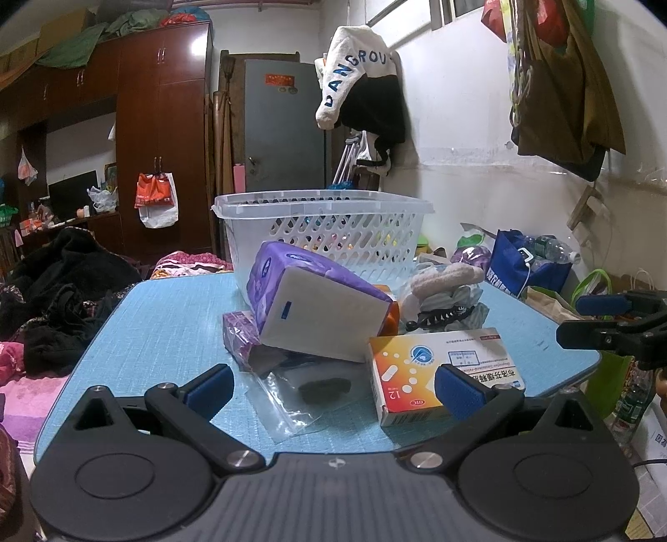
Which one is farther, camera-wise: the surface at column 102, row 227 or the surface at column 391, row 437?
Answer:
the surface at column 102, row 227
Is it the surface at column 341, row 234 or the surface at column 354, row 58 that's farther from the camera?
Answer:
the surface at column 354, row 58
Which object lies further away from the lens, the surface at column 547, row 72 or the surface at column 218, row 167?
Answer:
the surface at column 218, row 167
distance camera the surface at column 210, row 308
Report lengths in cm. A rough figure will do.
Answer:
38 cm
